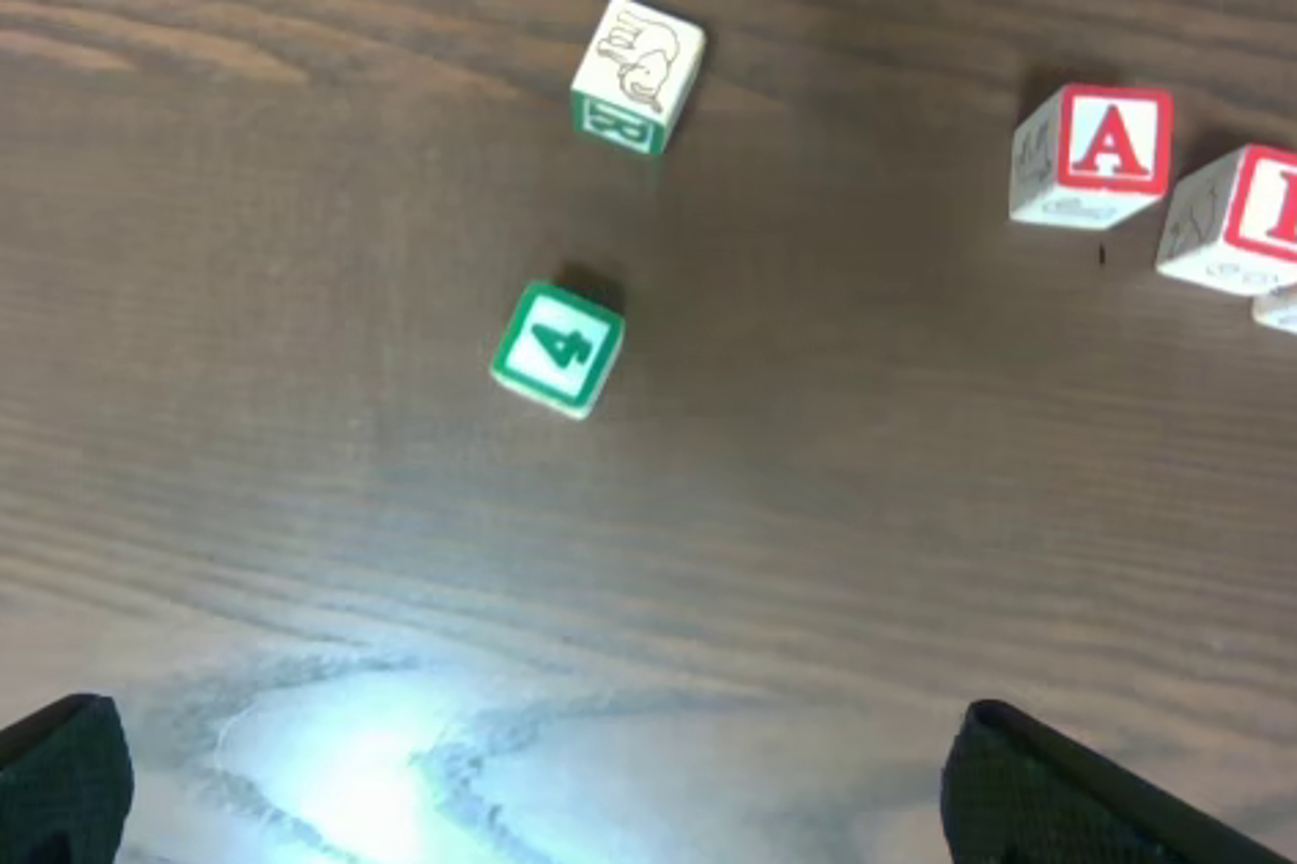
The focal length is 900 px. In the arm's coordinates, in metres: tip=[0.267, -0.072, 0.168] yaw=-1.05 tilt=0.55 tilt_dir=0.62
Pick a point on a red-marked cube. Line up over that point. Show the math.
Red-marked cube: at (1262, 209)
Spot straight below the gripper: (558, 592)
Offset right in the picture ≈ 0.190 m
Offset up in the picture ≈ 0.108 m
Picture right, in the arm's axes = (cos(yaw), sin(yaw)) = (cos(-1.05), sin(-1.05)) = (0.498, -0.867)
Picture up, in the arm's axes = (-sin(yaw), cos(yaw)) = (0.867, 0.498)
Move = offset right · picture right + offset up · picture up = 0.190 · (0.498, -0.867) + 0.108 · (0.867, 0.498) = (0.188, -0.111) m
Goal = tip + move = (0.267, -0.072) + (0.188, -0.111) = (0.455, -0.183) m
Distance to move = √(0.188² + (-0.111)²) = 0.218 m
Lined up before the move (within 0.02 m)? 0.218 ≥ 0.02, so no
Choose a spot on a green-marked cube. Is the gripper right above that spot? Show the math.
Green-marked cube: at (566, 333)
Spot straight below the gripper: (558, 592)
Offset right in the picture ≈ 0.002 m
Offset up in the picture ≈ 0.074 m
Picture right, in the arm's axes = (cos(yaw), sin(yaw)) = (cos(-1.05), sin(-1.05)) = (0.498, -0.867)
Picture up, in the arm's axes = (-sin(yaw), cos(yaw)) = (0.867, 0.498)
Move = offset right · picture right + offset up · picture up = 0.002 · (0.498, -0.867) + 0.074 · (0.867, 0.498) = (0.065, 0.035) m
Goal = tip + move = (0.267, -0.072) + (0.065, 0.035) = (0.332, -0.037) m
Distance to move = √(0.065² + 0.035²) = 0.074 m
Lined up (within 0.02 m)? 0.074 ≥ 0.02, so no
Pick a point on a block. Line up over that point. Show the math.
Block: at (1089, 165)
Spot straight below the gripper: (558, 592)
Offset right in the picture ≈ 0.146 m
Offset up in the picture ≈ 0.120 m
Picture right, in the arm's axes = (cos(yaw), sin(yaw)) = (cos(-1.05), sin(-1.05)) = (0.498, -0.867)
Picture up, in the arm's axes = (-sin(yaw), cos(yaw)) = (0.867, 0.498)
Move = offset right · picture right + offset up · picture up = 0.146 · (0.498, -0.867) + 0.120 · (0.867, 0.498) = (0.177, -0.067) m
Goal = tip + move = (0.267, -0.072) + (0.177, -0.067) = (0.444, -0.139) m
Distance to move = √(0.177² + (-0.067)²) = 0.189 m
Lined up before the move (within 0.02 m)? 0.189 ≥ 0.02, so no
